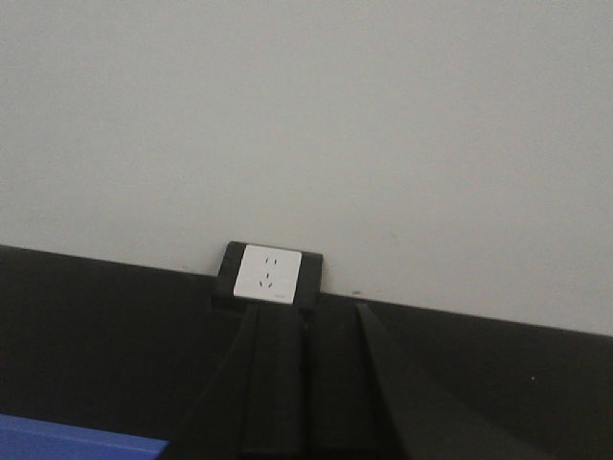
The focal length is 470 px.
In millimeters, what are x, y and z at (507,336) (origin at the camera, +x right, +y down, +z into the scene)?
(294, 178, 693)

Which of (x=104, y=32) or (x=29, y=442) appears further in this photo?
(x=104, y=32)

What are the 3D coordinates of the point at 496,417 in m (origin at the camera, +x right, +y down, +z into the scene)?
(0.220, 0.234, 0.550)

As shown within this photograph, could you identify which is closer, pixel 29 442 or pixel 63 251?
pixel 29 442

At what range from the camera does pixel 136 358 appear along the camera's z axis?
58.0 cm

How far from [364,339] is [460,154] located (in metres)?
0.609

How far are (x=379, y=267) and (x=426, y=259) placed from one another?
0.236 feet

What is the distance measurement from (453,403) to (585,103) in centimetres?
66.7

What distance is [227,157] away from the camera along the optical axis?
70.2 centimetres

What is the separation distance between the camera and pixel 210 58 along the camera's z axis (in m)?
0.660

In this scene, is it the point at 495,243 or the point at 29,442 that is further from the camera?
the point at 495,243

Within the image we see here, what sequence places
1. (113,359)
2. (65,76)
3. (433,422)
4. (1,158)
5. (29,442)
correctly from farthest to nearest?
1. (1,158)
2. (65,76)
3. (113,359)
4. (29,442)
5. (433,422)

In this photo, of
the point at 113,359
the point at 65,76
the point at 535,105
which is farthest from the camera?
the point at 65,76

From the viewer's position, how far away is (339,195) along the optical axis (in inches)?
27.60

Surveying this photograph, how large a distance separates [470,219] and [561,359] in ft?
0.741

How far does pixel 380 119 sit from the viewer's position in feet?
2.160

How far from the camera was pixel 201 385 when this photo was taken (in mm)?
548

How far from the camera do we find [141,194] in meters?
0.737

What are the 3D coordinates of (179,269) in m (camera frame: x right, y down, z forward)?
(-0.206, 0.090, 0.776)

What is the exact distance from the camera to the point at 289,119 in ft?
2.207

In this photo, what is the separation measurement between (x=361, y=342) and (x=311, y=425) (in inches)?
0.99

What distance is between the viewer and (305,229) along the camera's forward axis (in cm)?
72.6

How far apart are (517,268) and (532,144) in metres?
0.187
